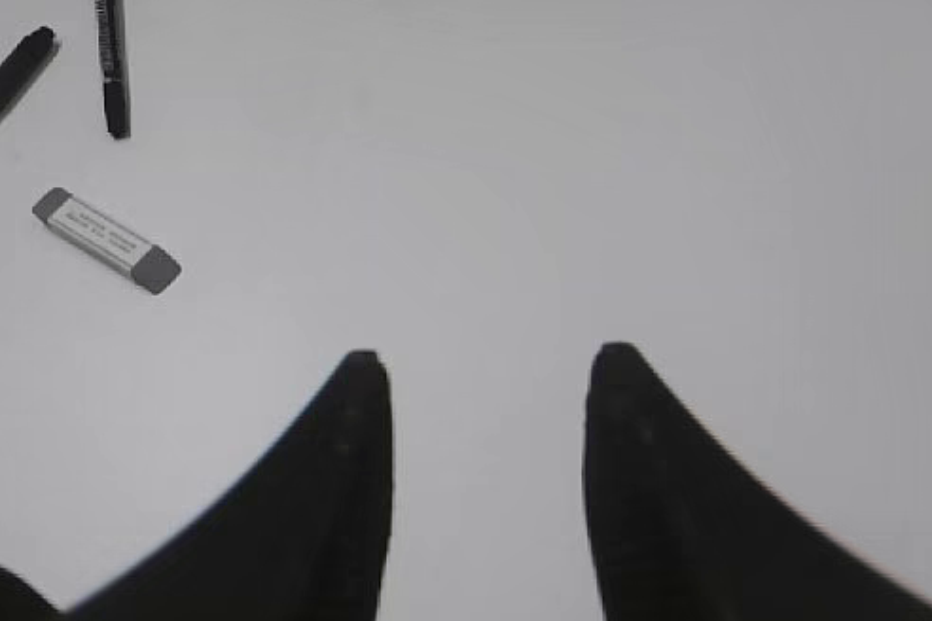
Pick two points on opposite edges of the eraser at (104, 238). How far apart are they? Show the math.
Real span ≈ 6.2 cm
Opposite edges: (42, 199), (172, 281)
Apparent span = sqrt((172 - 42)^2 + (281 - 199)^2) = 154 px
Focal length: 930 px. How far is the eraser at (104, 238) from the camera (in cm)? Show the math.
Depth = focal length * real span / apparent span = 930 * 6.2 / 154 = 37.4 cm
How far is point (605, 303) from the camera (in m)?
0.363
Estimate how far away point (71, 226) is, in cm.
36.0
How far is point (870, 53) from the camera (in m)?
0.443
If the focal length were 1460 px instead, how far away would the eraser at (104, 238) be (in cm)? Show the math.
Depth = focal length * real span / apparent span = 1460 * 6.2 / 154 = 58.8 cm
